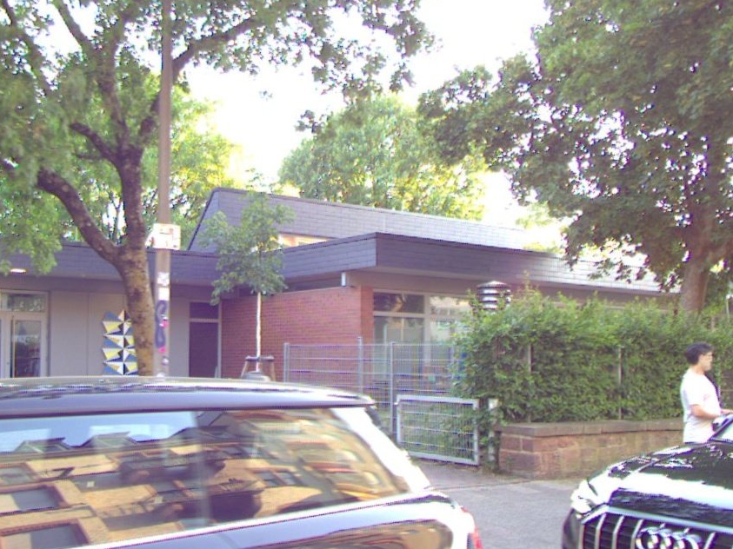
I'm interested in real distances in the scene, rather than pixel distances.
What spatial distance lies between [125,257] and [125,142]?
1209 mm

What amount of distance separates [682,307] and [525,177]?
349 centimetres

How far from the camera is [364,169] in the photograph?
64775 millimetres

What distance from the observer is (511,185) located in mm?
20009

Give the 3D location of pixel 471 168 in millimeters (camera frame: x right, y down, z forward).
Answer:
(7434, -7531, 67968)

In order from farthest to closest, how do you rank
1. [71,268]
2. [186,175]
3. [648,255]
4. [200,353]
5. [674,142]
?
1. [186,175]
2. [200,353]
3. [71,268]
4. [648,255]
5. [674,142]

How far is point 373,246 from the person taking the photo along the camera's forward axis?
18498mm

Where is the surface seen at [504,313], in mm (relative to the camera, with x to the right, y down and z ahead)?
(1750, 499, 11883)

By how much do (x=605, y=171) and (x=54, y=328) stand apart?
12.4 metres

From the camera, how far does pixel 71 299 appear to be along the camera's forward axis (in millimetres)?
20180

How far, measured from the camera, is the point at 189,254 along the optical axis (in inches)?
820

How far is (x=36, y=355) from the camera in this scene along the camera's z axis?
770 inches

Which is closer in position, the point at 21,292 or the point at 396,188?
the point at 21,292

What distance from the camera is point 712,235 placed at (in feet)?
56.3

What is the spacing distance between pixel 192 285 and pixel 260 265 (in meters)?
5.69

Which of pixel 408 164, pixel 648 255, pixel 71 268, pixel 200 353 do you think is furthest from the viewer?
pixel 408 164

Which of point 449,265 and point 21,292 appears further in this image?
point 21,292

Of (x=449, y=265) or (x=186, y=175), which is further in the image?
(x=186, y=175)

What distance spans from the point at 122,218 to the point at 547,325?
5.65 meters

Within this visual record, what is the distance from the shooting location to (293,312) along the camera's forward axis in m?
20.7

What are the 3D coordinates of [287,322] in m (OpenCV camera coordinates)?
(-1.93, 1.12, 20.86)

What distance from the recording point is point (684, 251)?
1667cm

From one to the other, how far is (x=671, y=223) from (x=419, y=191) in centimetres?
5446
